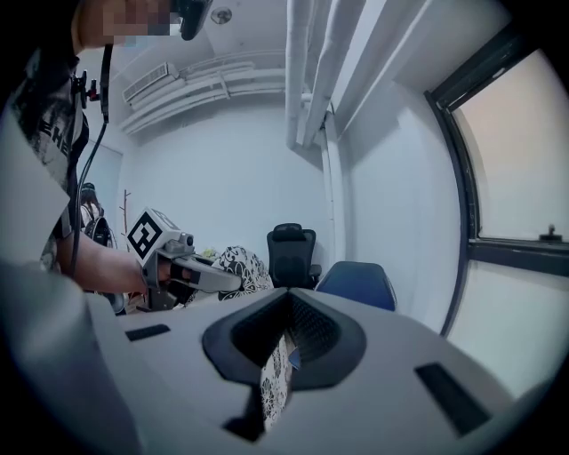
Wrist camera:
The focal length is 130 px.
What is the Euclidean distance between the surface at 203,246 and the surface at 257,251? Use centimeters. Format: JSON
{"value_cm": 75}

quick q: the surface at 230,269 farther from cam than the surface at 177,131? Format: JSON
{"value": false}

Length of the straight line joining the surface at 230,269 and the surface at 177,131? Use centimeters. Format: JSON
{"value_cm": 275}

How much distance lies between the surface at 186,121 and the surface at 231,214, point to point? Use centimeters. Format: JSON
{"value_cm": 187}

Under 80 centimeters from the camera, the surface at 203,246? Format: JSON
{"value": false}

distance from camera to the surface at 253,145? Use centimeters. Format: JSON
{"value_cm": 158}

